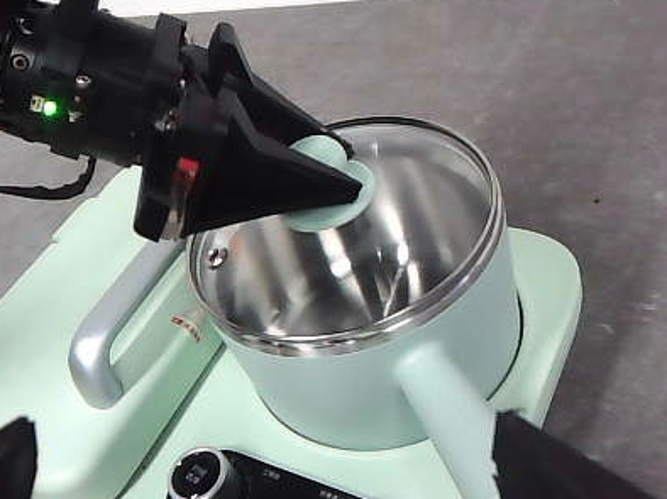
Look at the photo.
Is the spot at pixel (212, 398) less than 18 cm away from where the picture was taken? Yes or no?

No

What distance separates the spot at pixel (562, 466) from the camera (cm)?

Around 10.4 cm

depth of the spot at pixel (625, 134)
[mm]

Around 574 mm

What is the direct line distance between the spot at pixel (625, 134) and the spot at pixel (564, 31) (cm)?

Around 15.8 cm

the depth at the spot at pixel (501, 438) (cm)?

Around 11.9 cm

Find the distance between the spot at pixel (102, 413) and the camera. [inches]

Around 15.9 in

